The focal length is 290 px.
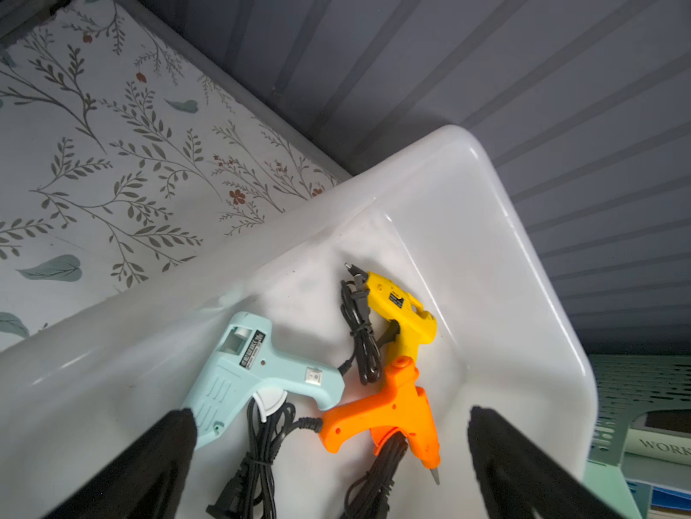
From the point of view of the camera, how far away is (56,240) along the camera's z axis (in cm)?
19.1

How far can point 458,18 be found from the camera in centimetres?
23.4

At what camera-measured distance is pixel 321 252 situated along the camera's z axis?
31.1 cm

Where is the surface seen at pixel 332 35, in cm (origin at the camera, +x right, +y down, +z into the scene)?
(-1.3, -19.3, 26.7)

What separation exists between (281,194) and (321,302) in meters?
0.114

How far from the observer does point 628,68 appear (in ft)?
0.763

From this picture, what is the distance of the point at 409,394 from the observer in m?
0.277

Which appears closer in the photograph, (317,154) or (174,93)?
(174,93)

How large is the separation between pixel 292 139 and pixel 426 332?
25.9cm

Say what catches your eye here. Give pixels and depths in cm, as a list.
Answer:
- box (473,190): 29.4 cm

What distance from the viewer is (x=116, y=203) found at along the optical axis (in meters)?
0.217

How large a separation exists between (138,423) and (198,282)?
0.146 m

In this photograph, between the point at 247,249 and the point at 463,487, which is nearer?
the point at 247,249

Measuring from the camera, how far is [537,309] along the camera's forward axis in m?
0.324

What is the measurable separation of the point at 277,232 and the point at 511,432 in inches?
4.80

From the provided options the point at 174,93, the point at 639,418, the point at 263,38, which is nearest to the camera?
the point at 174,93

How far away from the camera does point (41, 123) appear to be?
0.656ft

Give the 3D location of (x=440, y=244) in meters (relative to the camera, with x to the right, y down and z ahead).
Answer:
(0.111, -0.017, 0.353)
